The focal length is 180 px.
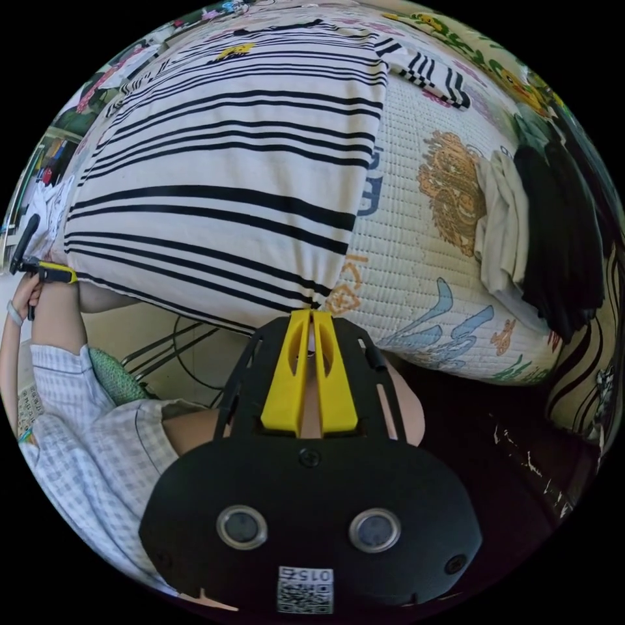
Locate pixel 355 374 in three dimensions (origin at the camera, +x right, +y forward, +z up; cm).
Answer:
(1.8, 7.6, -2.4)

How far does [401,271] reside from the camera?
4.94 inches

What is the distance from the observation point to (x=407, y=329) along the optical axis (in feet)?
0.46

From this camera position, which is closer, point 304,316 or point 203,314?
point 304,316

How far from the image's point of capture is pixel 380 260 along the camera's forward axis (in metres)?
0.12

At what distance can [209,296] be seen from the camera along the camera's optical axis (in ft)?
0.49

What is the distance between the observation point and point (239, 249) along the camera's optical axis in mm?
127

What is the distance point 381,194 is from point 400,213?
20mm

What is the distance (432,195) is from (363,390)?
156mm

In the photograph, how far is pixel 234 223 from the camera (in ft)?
0.40

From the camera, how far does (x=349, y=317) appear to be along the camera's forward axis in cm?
14.4

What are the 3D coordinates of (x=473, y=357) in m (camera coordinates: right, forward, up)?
(0.181, 0.157, -0.046)

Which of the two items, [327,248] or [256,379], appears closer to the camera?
[256,379]

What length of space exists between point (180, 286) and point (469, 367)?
1.083 feet

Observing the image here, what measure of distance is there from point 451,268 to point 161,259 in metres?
0.26

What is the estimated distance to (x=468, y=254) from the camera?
0.12 meters

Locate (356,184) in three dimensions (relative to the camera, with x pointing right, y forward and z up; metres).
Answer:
(0.031, 0.109, 0.095)

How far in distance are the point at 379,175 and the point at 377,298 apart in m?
0.10

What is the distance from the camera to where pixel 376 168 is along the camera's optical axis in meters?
0.11

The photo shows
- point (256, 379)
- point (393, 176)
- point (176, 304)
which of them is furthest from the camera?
point (176, 304)

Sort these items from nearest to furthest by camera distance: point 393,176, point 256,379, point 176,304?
point 256,379 → point 393,176 → point 176,304

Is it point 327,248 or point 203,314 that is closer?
point 327,248

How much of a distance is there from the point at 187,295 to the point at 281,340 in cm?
12.4
